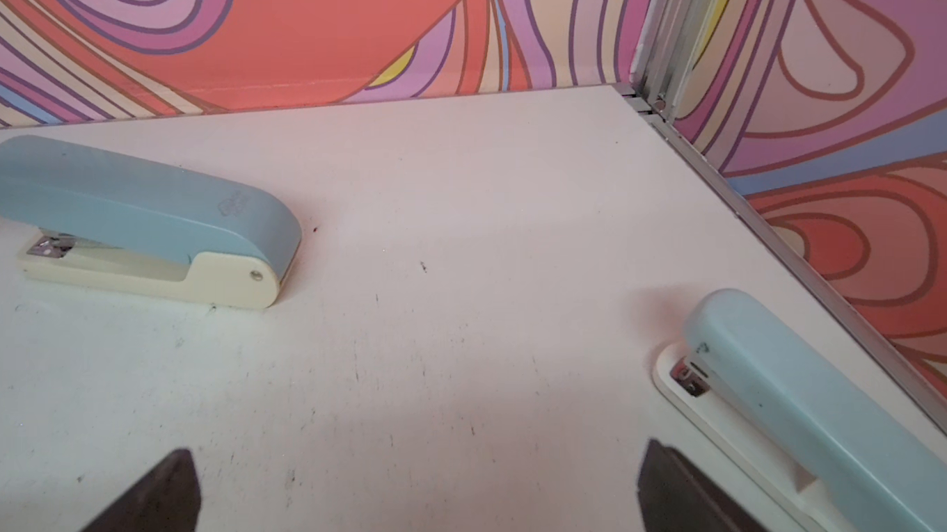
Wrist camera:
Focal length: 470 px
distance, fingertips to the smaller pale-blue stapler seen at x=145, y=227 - 18.8 centimetres
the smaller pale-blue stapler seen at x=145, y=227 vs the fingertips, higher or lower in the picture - higher
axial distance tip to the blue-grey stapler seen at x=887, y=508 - 3.1 centimetres
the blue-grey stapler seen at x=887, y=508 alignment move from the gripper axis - 14.4 centimetres right / 5.7 centimetres down
